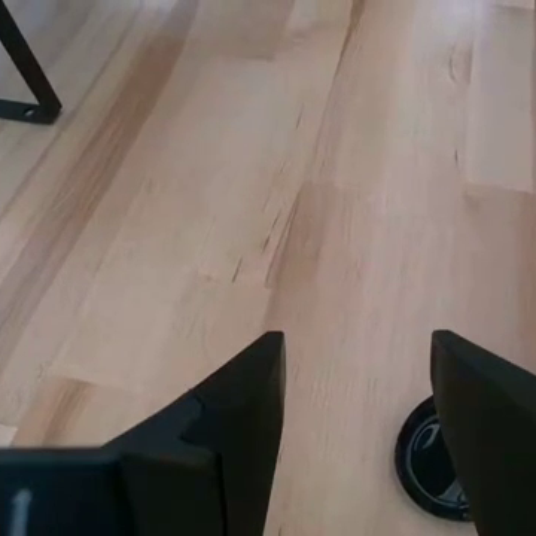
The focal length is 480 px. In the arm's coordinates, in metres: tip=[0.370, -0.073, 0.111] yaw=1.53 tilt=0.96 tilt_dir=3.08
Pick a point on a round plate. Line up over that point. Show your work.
Round plate: at (429, 460)
Spot straight below the gripper: (335, 473)
Gap right in the image ≈ 0.039 m
Gap up in the image ≈ 0.004 m
Image right, in the arm's axes = (cos(yaw), sin(yaw)) = (cos(1.53), sin(1.53)) = (0.041, 0.999)
Image up, in the arm's axes = (-sin(yaw), cos(yaw)) = (-0.999, 0.041)
Move = gap right * image right + gap up * image up = 0.039 * (0.041, 0.999) + 0.004 * (-0.999, 0.041) = (-0.002, 0.039) m
Target = tip + move = (0.370, -0.073) + (-0.002, 0.039) = (0.368, -0.034) m
Distance to move = sqrt((-0.002)^2 + 0.039^2) = 0.039 m
Already lined up (within 0.02 m)? 0.039 >= 0.02, so no
